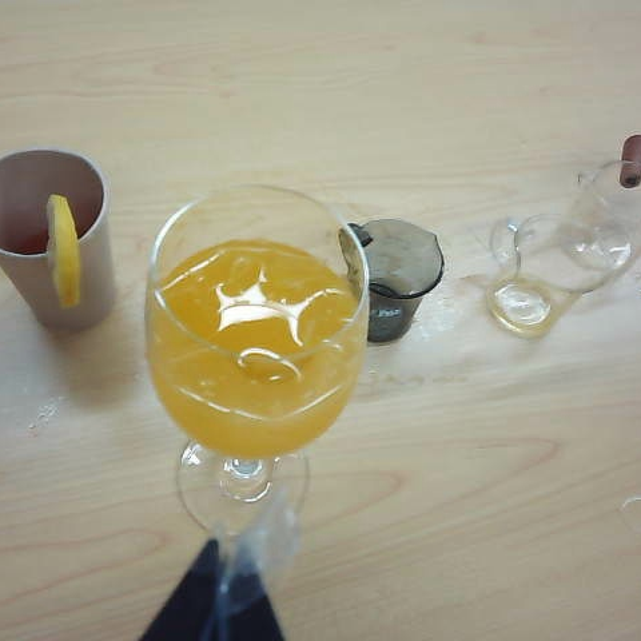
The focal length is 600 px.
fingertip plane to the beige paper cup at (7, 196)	26.9 centimeters
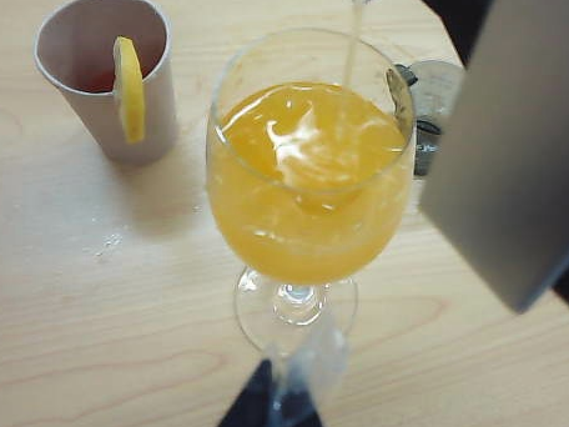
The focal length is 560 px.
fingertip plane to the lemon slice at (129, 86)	18.8 centimeters
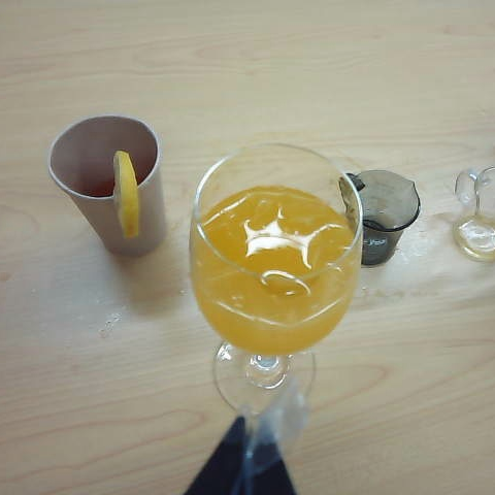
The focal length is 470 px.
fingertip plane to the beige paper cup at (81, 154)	26.7 centimeters
